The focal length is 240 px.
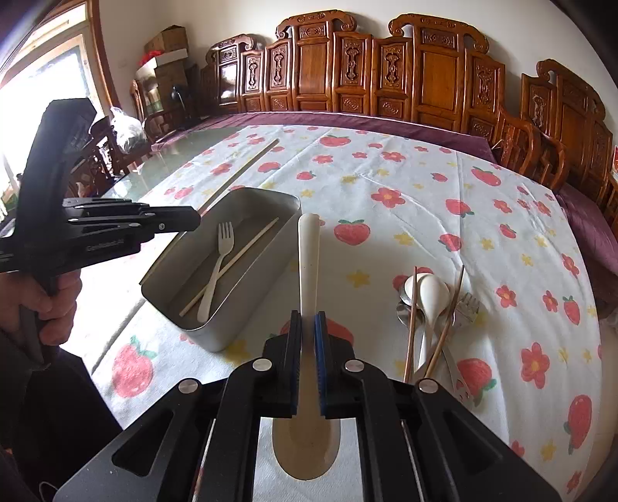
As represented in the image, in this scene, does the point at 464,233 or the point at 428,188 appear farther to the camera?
the point at 428,188

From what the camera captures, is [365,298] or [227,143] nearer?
[365,298]

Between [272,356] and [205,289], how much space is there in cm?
21.8

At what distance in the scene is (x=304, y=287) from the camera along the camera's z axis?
0.112 m

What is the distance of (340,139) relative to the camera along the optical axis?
21.60 inches

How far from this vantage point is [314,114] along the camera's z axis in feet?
3.663

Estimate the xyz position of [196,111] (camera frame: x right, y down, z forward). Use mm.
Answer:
(-909, -1218, 1507)

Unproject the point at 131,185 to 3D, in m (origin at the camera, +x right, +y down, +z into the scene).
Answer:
(-0.576, -0.246, 0.590)

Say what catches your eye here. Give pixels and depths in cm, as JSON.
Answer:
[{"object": "tray", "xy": [231, 331], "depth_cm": 22.1}, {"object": "flowered tablecloth", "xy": [386, 231], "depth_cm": 31.3}, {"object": "white spoon", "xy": [309, 263], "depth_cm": 11.0}]

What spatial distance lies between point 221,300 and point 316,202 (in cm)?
21.0

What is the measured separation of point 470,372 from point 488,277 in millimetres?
132

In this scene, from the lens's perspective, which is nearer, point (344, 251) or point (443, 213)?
point (344, 251)

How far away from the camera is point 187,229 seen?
0.180m

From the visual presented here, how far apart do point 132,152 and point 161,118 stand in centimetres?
34.1

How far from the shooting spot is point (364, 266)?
0.277m

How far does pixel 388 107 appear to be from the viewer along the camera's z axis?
99.1 centimetres

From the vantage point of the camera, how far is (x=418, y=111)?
0.923 metres

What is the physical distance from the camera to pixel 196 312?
25.5cm
